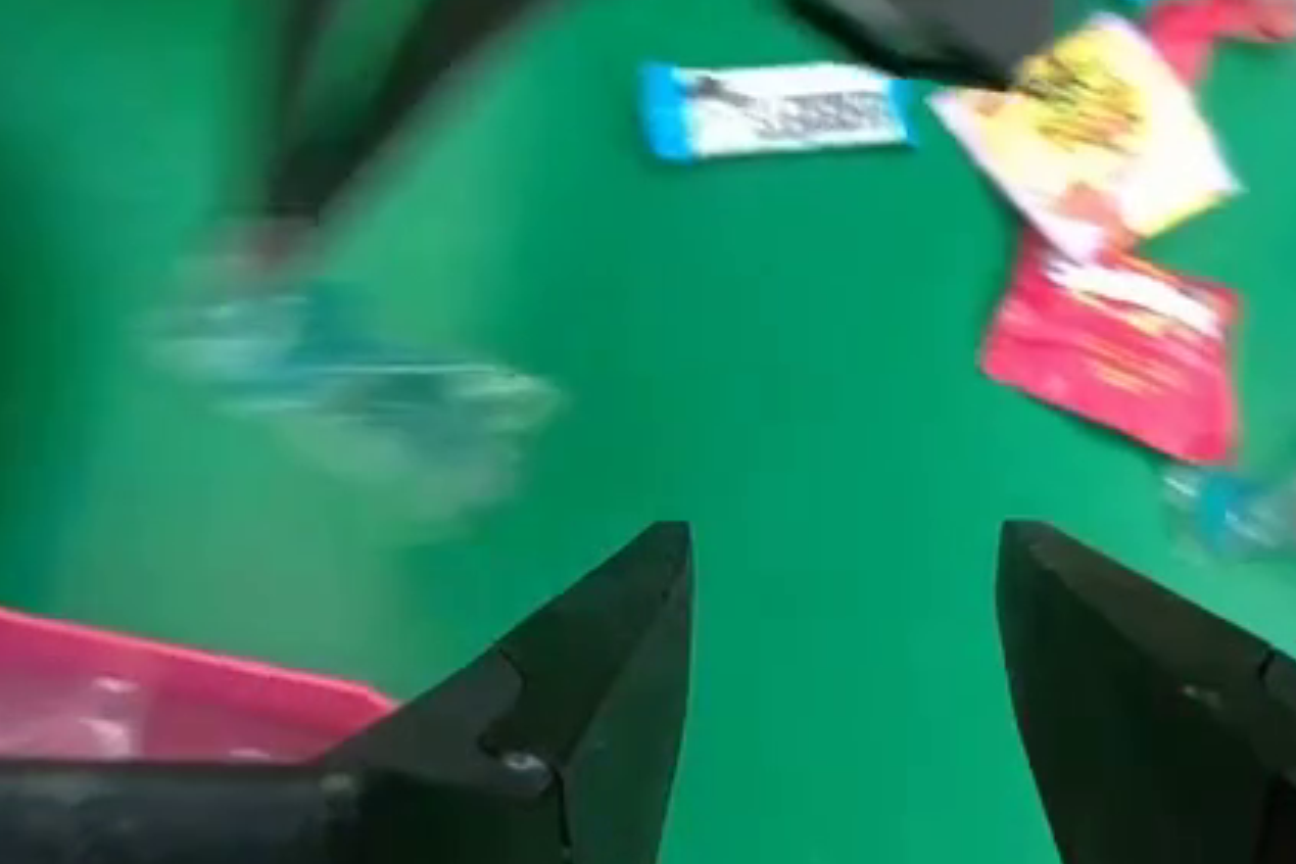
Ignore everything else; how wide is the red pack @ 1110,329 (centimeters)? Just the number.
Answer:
8.1
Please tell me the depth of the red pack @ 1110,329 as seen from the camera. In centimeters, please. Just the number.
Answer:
32.3
